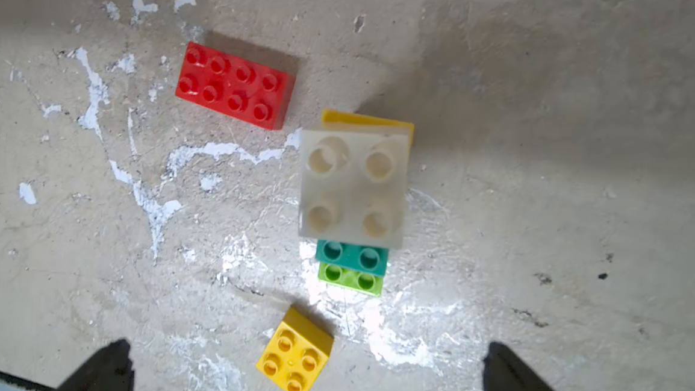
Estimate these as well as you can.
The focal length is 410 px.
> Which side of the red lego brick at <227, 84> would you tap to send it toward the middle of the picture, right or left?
left
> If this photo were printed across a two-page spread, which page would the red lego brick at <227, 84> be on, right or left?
left
